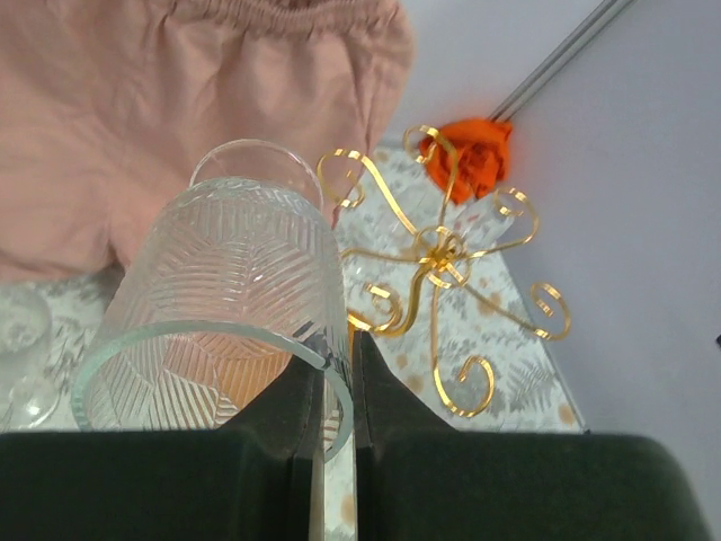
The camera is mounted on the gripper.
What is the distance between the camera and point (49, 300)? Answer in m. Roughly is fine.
0.53 metres, roughly.
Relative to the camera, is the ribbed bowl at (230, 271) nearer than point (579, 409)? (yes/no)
Yes.
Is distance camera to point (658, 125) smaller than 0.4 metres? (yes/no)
No.
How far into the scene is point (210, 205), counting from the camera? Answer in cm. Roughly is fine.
Somewhere near 14 centimetres.
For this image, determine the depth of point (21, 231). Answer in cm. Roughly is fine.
Approximately 48 centimetres.
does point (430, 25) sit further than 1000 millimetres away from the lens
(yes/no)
No.
